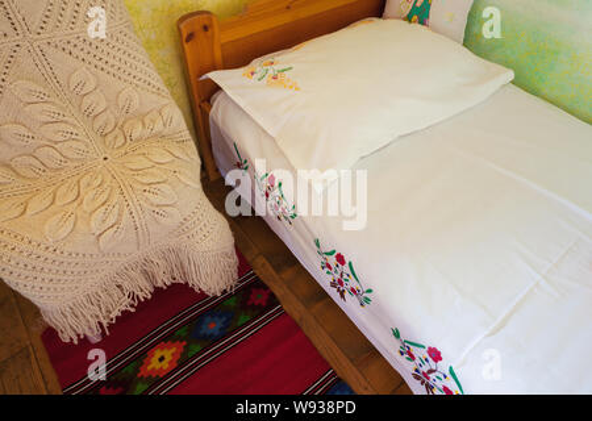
range to the colorful rug located at (197, 349) ... 40.7 inches
the pillow located at (359, 90) camera range ... 37.6 inches
pixel (266, 316) observed depth ... 42.9 inches
distance camera to pixel (547, 178) ... 36.5 inches
proximity winner pixel (483, 48) vs pixel (488, 128) ... pixel (488, 128)
straight-line distance the colorful rug located at (197, 349) to the pillow located at (359, 90) ... 28.3 inches
